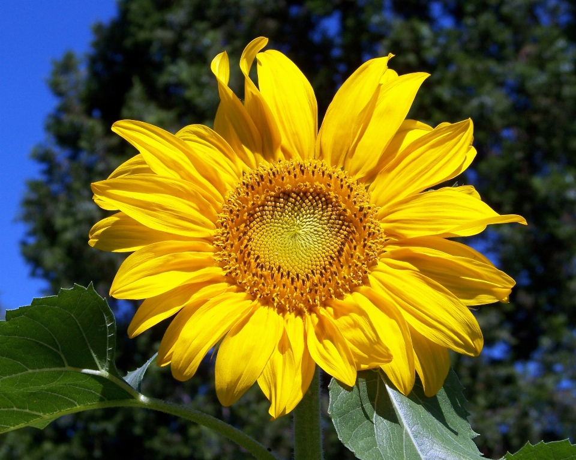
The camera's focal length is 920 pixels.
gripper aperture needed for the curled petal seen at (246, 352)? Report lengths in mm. 20
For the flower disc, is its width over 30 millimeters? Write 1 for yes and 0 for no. 1
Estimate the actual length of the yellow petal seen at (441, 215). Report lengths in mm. 62
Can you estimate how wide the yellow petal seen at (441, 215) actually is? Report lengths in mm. 20
